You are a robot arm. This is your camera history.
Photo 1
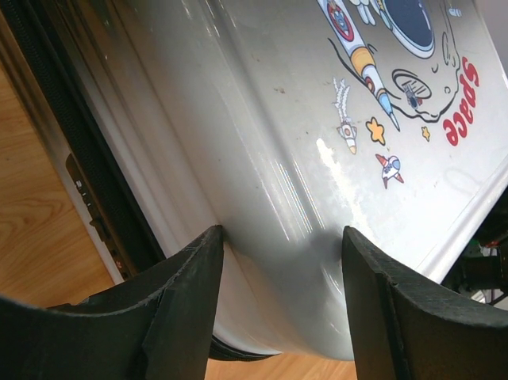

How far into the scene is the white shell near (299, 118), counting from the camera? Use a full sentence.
In this image, the depth of the white shell near (299, 118) is roughly 14.9 cm.
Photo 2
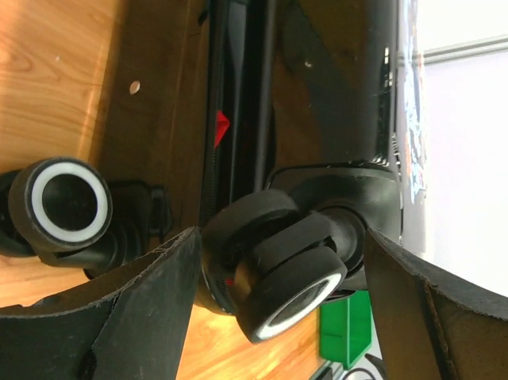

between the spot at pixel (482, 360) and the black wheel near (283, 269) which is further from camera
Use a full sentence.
Comparing how far the spot at pixel (482, 360) and the black wheel near (283, 269) are from the camera, the farther is the black wheel near (283, 269).
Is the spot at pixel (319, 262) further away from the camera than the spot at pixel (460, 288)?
Yes
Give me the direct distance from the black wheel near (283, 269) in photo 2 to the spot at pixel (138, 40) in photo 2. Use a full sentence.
The straight-line distance between the black wheel near (283, 269) in photo 2 and the spot at pixel (138, 40) in photo 2 is 27.4 cm.
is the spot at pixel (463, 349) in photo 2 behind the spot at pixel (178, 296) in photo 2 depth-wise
No
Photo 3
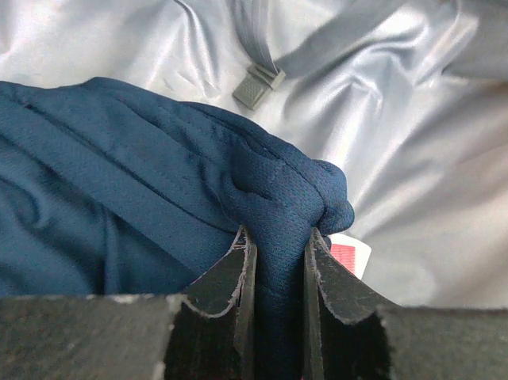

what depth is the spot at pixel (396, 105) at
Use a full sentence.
From the lens, the spot at pixel (396, 105) is about 24.2 cm away.
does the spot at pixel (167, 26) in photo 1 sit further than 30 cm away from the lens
No
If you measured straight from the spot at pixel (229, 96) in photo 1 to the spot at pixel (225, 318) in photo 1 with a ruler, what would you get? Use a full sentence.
The actual distance between the spot at pixel (229, 96) in photo 1 and the spot at pixel (225, 318) in photo 1 is close to 11.5 cm.
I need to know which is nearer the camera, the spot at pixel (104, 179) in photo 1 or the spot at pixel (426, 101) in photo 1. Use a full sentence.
Out of the spot at pixel (104, 179) in photo 1 and the spot at pixel (426, 101) in photo 1, closest to the camera is the spot at pixel (104, 179) in photo 1.
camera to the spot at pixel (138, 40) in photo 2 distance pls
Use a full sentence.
The z-distance from the camera to the spot at pixel (138, 40) in photo 2 is 31.5 cm.
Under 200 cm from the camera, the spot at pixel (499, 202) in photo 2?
Yes
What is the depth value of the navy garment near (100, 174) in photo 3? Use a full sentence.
From the lens, the navy garment near (100, 174) in photo 3 is about 16.7 cm away.
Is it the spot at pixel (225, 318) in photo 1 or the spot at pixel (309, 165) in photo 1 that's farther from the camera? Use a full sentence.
Of the spot at pixel (225, 318) in photo 1 and the spot at pixel (309, 165) in photo 1, the more distant from the viewpoint is the spot at pixel (225, 318) in photo 1.
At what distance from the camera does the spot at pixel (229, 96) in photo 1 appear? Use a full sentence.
The camera sees the spot at pixel (229, 96) in photo 1 at a depth of 13.5 cm.
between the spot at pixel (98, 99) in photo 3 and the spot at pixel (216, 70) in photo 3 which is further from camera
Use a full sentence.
Out of the spot at pixel (98, 99) in photo 3 and the spot at pixel (216, 70) in photo 3, the one further from the camera is the spot at pixel (216, 70) in photo 3.
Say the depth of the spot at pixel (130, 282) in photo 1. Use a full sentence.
Relative to the camera, the spot at pixel (130, 282) in photo 1 sits at a depth of 9.0 cm.
